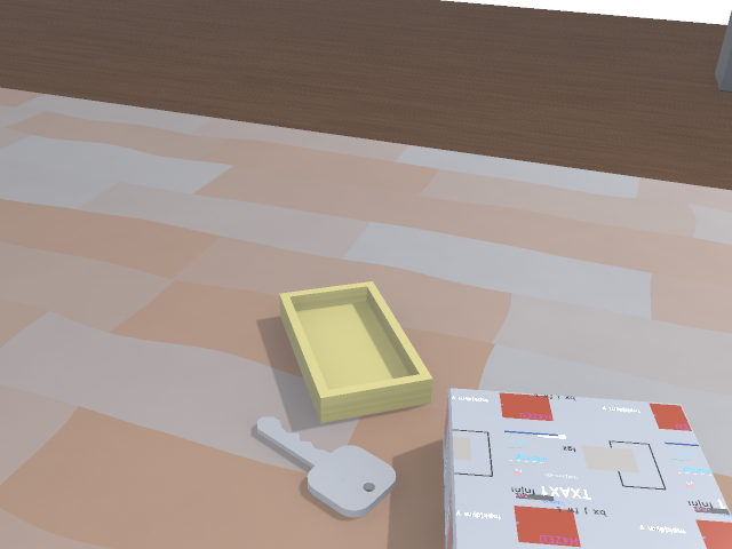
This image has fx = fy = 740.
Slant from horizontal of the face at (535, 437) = 0°
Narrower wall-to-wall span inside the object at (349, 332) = 36 mm
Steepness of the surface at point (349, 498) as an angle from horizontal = 0°
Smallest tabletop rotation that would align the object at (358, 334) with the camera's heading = 18°
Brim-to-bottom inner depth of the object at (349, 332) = 8 mm
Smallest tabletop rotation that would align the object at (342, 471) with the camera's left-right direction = 39°
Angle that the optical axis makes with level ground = 30°
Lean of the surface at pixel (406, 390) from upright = 0°
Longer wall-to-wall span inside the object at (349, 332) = 67 mm
